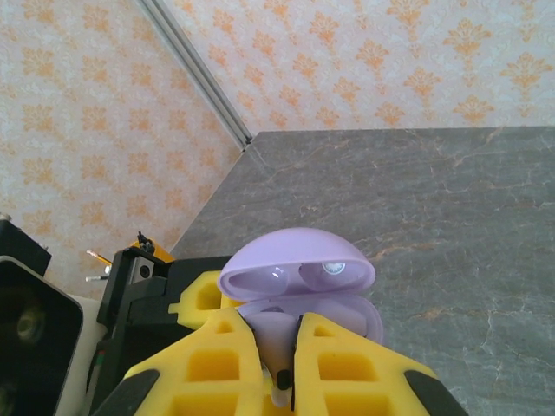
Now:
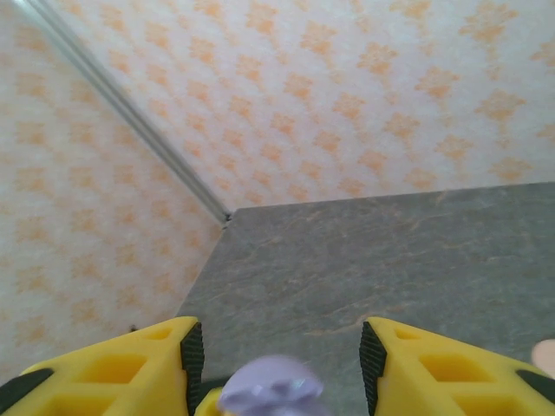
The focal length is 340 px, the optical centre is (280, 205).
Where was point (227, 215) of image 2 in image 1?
[248, 138]
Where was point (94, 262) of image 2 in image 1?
[106, 165]
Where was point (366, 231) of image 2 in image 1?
[400, 164]
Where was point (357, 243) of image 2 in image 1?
[388, 176]
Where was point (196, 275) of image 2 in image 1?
[210, 196]
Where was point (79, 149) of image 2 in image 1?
[94, 37]
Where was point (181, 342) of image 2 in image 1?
on the gripper
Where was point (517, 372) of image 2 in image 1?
on the gripper
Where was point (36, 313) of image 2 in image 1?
[44, 207]
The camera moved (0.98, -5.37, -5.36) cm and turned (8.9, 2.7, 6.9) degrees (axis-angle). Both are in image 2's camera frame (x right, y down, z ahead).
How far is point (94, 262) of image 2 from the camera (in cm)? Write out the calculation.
Same point in image 1: (106, 165)
Lens distortion: small
With the camera's turn undone = (106, 165) rotated by (-8.9, -2.7, -6.9) degrees = (85, 240)
Disparity in y = 240 - 262 = -22 px
Pixels from centre = 240 - 205 = 35 px
Depth = (focal length × move down - pixels from centre × move ahead) / disparity = (340 × (-5.37) - 35 × (-5.36)) / (-22) = (-1825.8 - (-187.6)) / (-22) = -1638.2 / (-22) = 74.5 cm
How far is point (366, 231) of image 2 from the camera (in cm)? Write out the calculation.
Same point in image 1: (400, 164)
Lens distortion: small
With the camera's turn undone = (400, 164) rotated by (-8.9, -2.7, -6.9) degrees = (379, 204)
Disparity in y = 204 - 231 = -27 px
Pixels from centre = 204 - 205 = -1 px
Depth = (focal length × move down - pixels from centre × move ahead) / disparity = (340 × (-5.37) - (-1) × (-5.36)) / (-27) = (-1825.8 - 5.36) / (-27) = -1831.16 / (-27) = 67.8 cm
